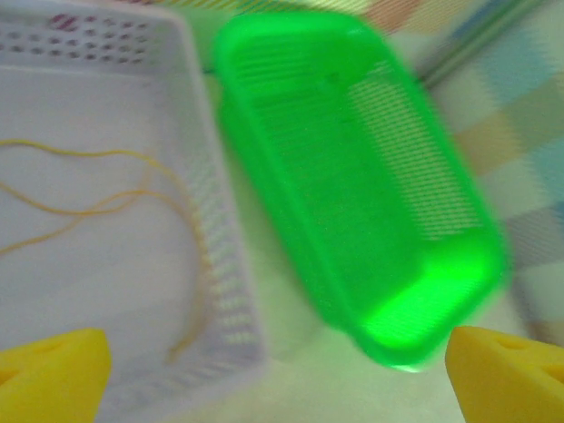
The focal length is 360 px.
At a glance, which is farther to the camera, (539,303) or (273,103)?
(539,303)

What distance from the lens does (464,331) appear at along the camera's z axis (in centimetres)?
8.7

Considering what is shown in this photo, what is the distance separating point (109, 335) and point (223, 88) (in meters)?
0.24

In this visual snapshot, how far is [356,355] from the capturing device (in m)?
0.40

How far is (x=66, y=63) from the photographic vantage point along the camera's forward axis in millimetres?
343

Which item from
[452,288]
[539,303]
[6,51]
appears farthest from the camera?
[539,303]

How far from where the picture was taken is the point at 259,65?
417 mm

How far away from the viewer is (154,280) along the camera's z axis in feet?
1.06

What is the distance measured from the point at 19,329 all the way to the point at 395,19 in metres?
0.56

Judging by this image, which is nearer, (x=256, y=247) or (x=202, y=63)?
(x=256, y=247)

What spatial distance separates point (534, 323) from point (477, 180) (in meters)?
0.26

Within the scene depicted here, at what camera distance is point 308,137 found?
46.9cm

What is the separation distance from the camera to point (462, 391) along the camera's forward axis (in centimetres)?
8.8

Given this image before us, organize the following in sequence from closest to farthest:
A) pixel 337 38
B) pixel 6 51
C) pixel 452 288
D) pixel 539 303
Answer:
pixel 6 51
pixel 452 288
pixel 337 38
pixel 539 303

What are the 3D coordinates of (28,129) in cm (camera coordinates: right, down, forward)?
(-22.9, -7.4, 31.4)

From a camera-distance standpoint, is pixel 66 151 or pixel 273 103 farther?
pixel 273 103

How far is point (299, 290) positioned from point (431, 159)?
0.780 ft

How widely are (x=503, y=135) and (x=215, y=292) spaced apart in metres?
0.55

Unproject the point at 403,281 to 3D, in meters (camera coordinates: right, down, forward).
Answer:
(0.156, 0.090, 0.460)

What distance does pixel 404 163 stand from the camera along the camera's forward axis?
479 mm

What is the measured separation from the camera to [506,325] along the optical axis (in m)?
0.53

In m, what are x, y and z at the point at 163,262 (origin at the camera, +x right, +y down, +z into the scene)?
(-0.111, 0.048, 0.331)

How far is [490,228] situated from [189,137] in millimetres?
362
